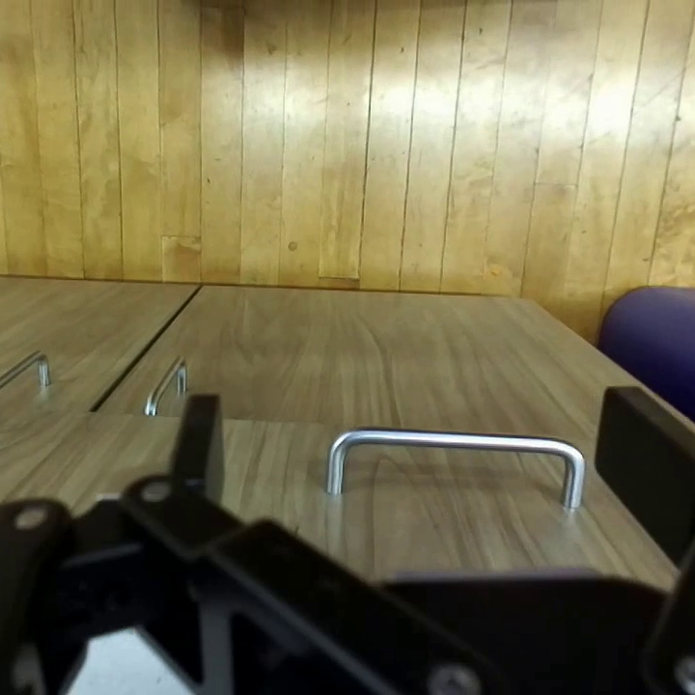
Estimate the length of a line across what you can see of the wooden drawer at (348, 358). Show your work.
True size ≈ 43.3 cm
Endpoints: (154, 344), (631, 379)
Size in the image = √((631 - 154)² + (379 - 344)²) = 478 px
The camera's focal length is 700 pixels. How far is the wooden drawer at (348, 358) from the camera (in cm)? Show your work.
Distance from the camera = focal length · true size / size in the image = 700 · 43.3 / 478 = 63.4 cm
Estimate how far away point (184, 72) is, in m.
0.963
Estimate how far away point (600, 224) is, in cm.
97.9
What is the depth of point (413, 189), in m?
0.982
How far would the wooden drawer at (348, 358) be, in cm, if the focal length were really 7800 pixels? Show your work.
Distance from the camera = focal length · true size / size in the image = 7800 · 43.3 / 478 = 706.6 cm
